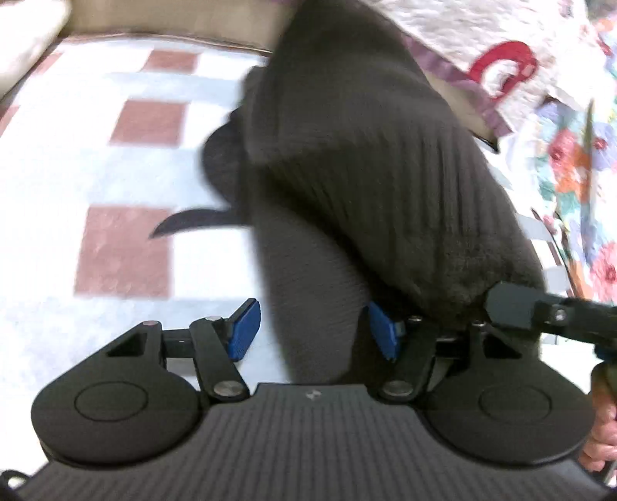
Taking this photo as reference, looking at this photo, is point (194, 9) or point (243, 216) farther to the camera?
point (194, 9)

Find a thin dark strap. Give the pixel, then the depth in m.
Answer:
(193, 222), 0.194 m

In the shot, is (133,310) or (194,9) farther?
(194,9)

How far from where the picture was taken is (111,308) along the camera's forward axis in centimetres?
14.0

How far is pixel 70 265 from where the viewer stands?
0.14m

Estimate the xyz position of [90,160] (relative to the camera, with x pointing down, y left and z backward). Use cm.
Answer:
(-6.4, 18.3, -17.8)

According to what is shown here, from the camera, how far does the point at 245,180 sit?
0.23 metres

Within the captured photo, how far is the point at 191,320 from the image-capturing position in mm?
160

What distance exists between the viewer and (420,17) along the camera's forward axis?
0.35m

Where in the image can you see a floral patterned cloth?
(579, 174)

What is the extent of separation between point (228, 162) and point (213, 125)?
5.1cm

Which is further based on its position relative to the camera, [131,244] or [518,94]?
[518,94]

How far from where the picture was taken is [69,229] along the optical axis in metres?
0.15

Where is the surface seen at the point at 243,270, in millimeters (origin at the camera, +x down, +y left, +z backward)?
(22, 46, -192)

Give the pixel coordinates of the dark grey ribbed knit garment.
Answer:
[370,162]

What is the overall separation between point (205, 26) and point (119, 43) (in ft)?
0.45

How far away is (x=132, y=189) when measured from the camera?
0.608 ft

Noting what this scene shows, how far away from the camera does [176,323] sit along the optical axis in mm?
154

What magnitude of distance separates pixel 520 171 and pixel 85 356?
2.889ft

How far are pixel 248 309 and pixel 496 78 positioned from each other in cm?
61.4
